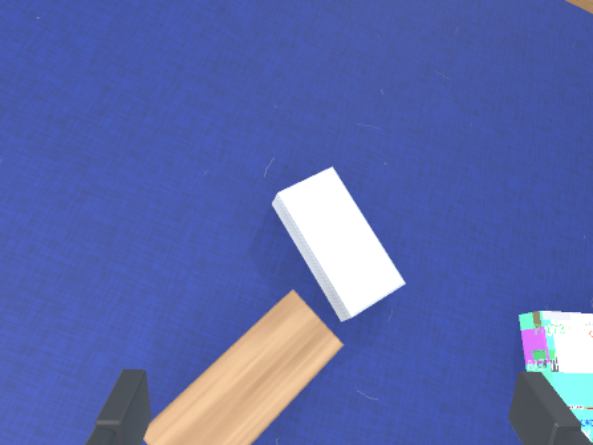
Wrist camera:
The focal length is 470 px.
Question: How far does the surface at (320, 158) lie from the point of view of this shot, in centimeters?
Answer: approximately 32.1cm

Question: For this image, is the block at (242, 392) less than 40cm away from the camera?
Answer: yep

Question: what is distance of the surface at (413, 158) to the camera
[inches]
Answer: approximately 13.4in

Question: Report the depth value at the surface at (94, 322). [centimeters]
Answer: approximately 25.3cm

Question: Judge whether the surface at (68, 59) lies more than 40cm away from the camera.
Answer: nope

